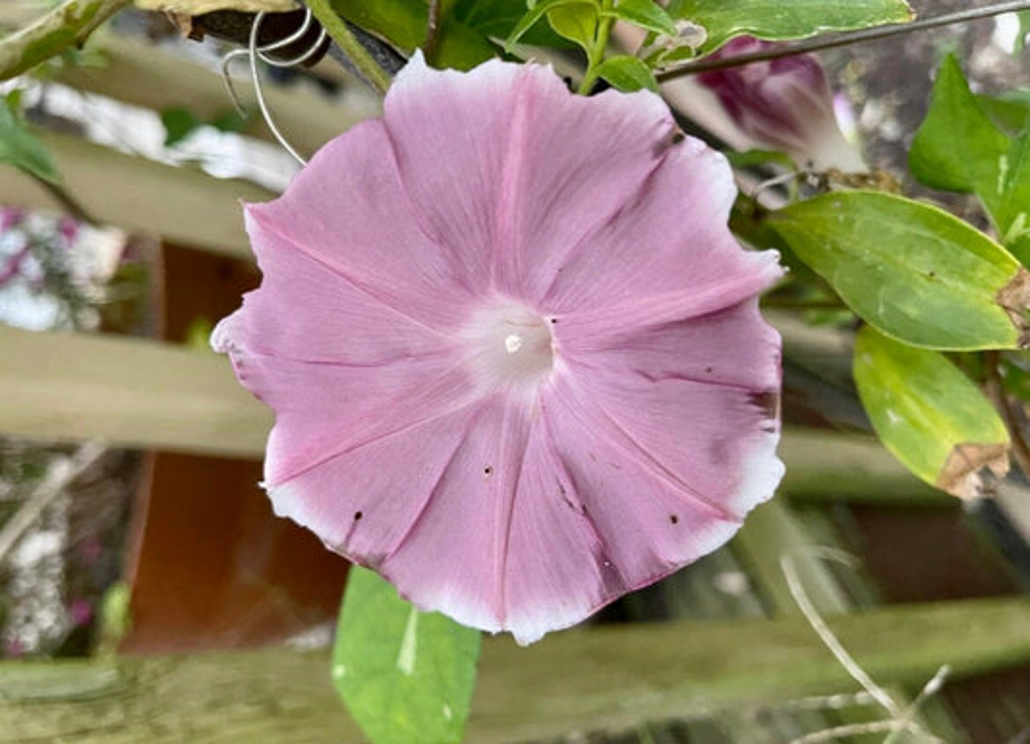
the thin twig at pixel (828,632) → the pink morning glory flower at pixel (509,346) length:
129 mm
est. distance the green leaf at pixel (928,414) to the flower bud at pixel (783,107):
60 mm
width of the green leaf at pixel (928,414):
17 mm
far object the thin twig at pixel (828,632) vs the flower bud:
the thin twig
